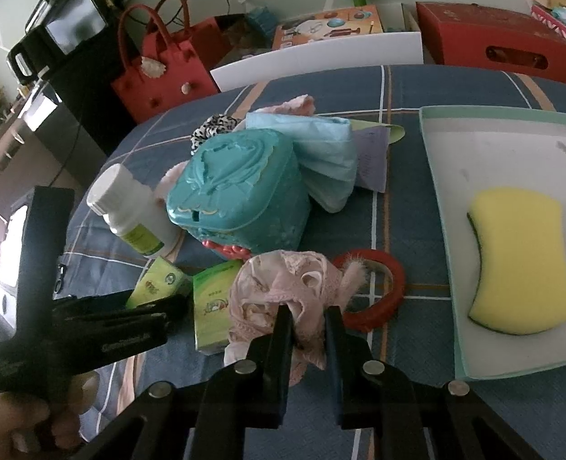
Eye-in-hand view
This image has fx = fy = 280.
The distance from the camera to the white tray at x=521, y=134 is 7.7 inches.
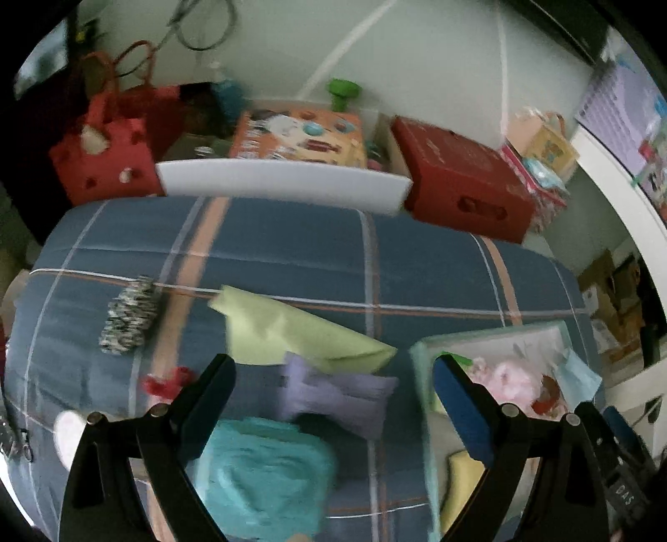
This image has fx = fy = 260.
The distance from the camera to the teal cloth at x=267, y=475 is 4.4 inches.
